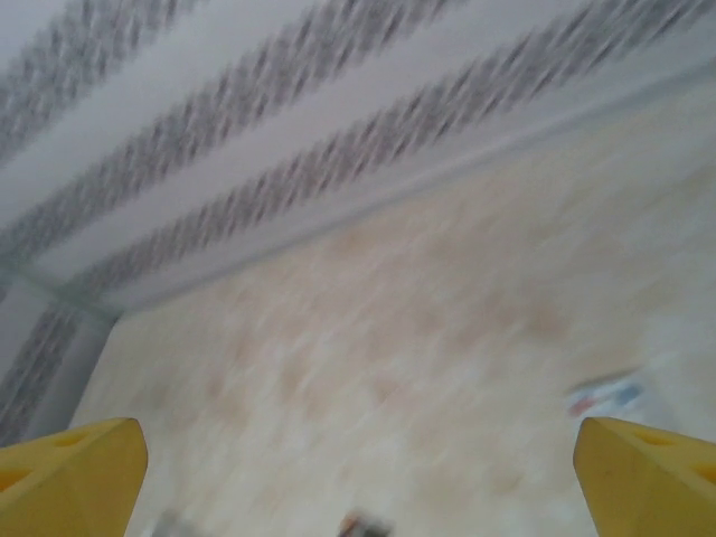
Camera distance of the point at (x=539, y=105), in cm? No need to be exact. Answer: 50
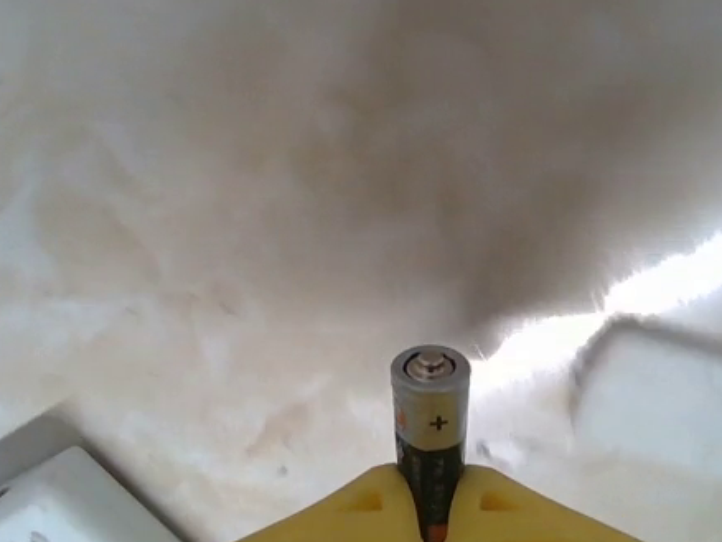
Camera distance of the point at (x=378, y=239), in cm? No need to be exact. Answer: 11
